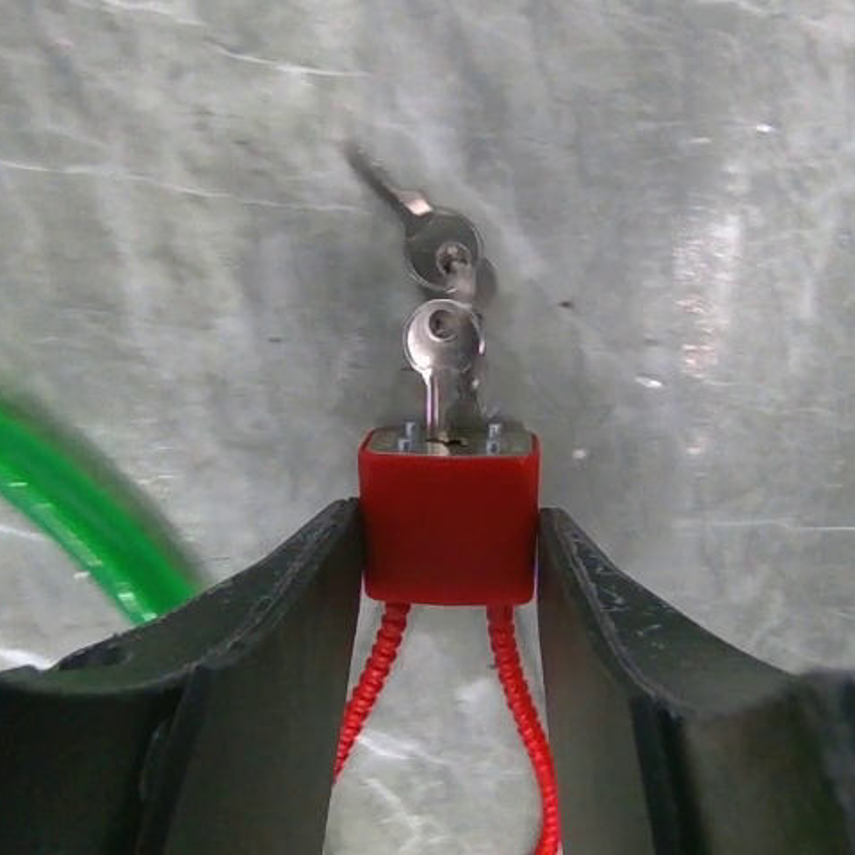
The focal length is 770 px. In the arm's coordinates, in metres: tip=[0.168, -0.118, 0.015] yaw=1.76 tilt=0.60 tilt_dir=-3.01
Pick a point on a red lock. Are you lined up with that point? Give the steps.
Red lock: pixel (446, 490)
Going straight down, the gripper lands at: (453, 522)
Offset right in the image ~ -0.001 m
Offset up in the image ~ 0.009 m
Image right, in the arm's axes = (cos(yaw), sin(yaw)) = (cos(1.76), sin(1.76)) = (-0.188, 0.982)
Image up, in the arm's axes = (-sin(yaw), cos(yaw)) = (-0.982, -0.188)
Move = offset right * image right + offset up * image up = -0.001 * (-0.188, 0.982) + 0.009 * (-0.982, -0.188) = (-0.009, -0.003) m
New position = tip + move = (0.168, -0.118) + (-0.009, -0.003) = (0.159, -0.121) m
Distance to move = sqrt((-0.009)**2 + (-0.003)**2) = 0.009 m
Lined up (within 0.02 m)? 0.009 < 0.02, so yes
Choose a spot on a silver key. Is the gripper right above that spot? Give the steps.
Silver key: pixel (446, 346)
Going straight down, the gripper lands at: (453, 522)
Offset right in the image ~ -0.002 m
Offset up in the image ~ 0.034 m
Image right, in the arm's axes = (cos(yaw), sin(yaw)) = (cos(1.76), sin(1.76)) = (-0.188, 0.982)
Image up, in the arm's axes = (-sin(yaw), cos(yaw)) = (-0.982, -0.188)
Move = offset right * image right + offset up * image up = -0.002 * (-0.188, 0.982) + 0.034 * (-0.982, -0.188) = (-0.033, -0.008) m
New position = tip + move = (0.168, -0.118) + (-0.033, -0.008) = (0.135, -0.126) m
Distance to move = sqrt((-0.033)**2 + (-0.008)**2) = 0.034 m
Lined up (within 0.02 m)? 0.034 >= 0.02, so no
